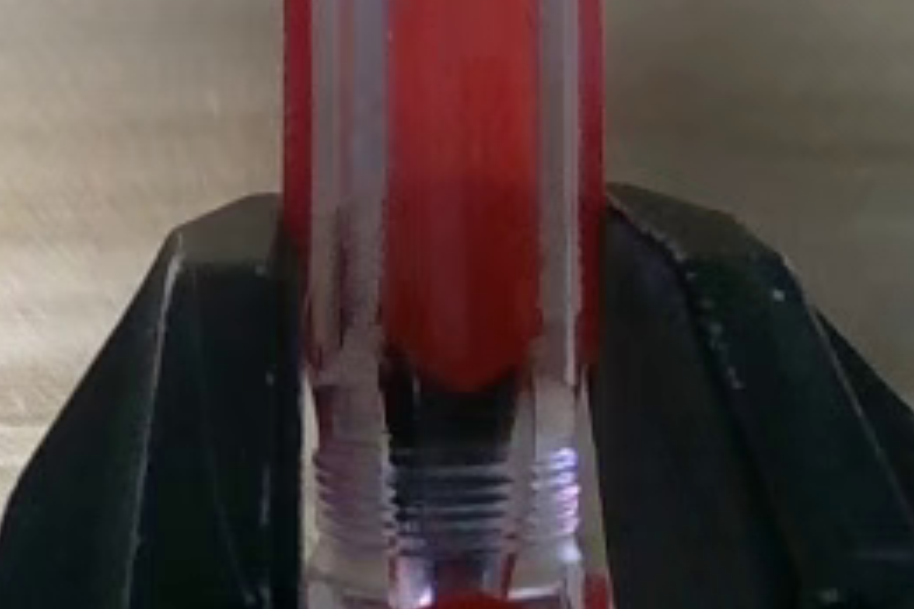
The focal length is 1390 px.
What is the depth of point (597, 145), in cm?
9.7
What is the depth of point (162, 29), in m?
0.15
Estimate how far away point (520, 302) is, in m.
0.09
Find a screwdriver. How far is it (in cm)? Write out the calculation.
Location: (446, 183)
Edges: (285, 191), (600, 186)
Span in pixels = √((600 − 285)² + (191 − 186)²) = 315 px
Real span ≈ 2.2 cm
Distance = focal length × real span / span in pixels = 1390 × 2.2 / 315 = 9.7 cm
